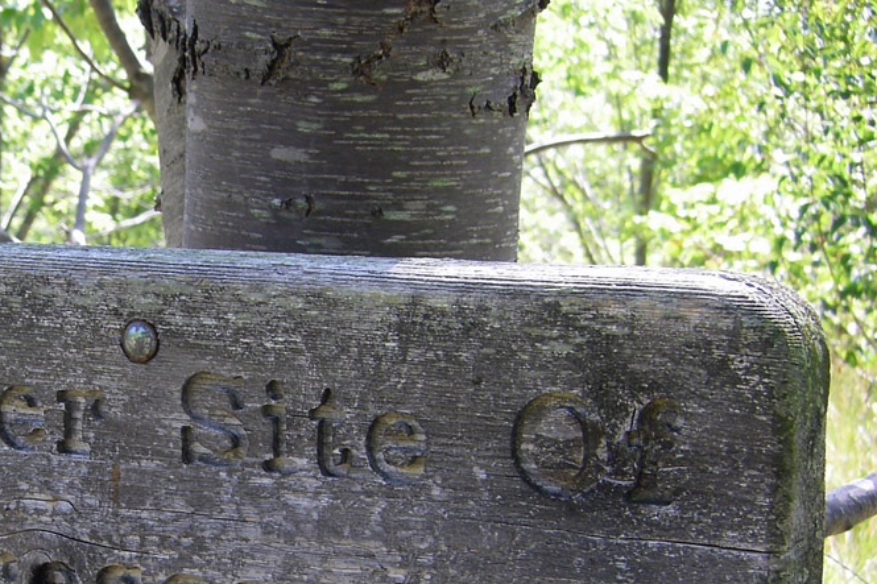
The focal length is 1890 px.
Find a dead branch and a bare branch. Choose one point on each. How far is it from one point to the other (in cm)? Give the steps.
Dead branch: at (591, 139), depth ≈ 144.6 cm
Bare branch: at (91, 169), depth ≈ 132.6 cm
Offset across the image ≈ 37.8 cm
Depth offset = 144.6 - 132.6 = 12.0 cm
Total distance = sqrt(offset across the image^2 + depth offset^2) = sqrt(37.8^2 + 12.0^2) = 39.7 cm
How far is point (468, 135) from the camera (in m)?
0.760
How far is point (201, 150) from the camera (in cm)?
77.2
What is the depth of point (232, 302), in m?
0.647
